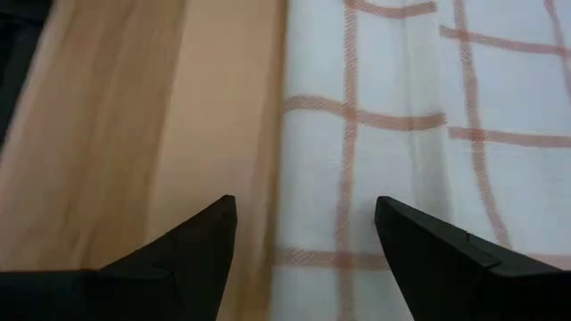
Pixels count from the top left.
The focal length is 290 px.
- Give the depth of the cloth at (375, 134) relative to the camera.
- 12 centimetres.
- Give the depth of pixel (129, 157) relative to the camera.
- 11 centimetres.
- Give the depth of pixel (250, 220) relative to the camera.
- 11 centimetres.
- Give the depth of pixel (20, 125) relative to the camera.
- 10 centimetres.
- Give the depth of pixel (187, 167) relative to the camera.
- 11 centimetres.
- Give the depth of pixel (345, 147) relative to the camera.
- 12 centimetres.
